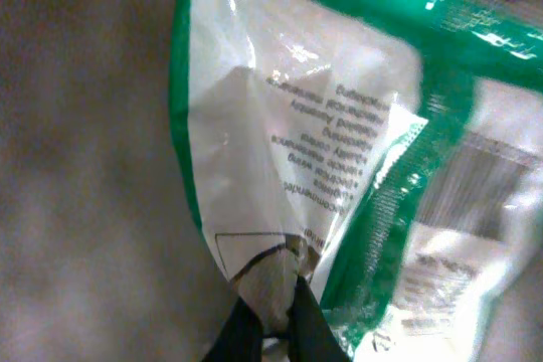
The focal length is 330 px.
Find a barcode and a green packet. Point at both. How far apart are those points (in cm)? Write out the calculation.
Barcode: at (474, 185), depth ≈ 9.6 cm
Green packet: at (333, 94), depth ≈ 8.5 cm
Gap in the image plane ≈ 5.0 cm
Depth gap = 9.6 - 8.5 = 1.1 cm
Straight-line distance = √(gap in the image plane² + depth gap²) = √(5.0² + 1.1²) = 5.1 cm
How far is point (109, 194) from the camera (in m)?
0.094
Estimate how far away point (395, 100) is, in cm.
8.9
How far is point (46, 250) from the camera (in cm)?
9.5
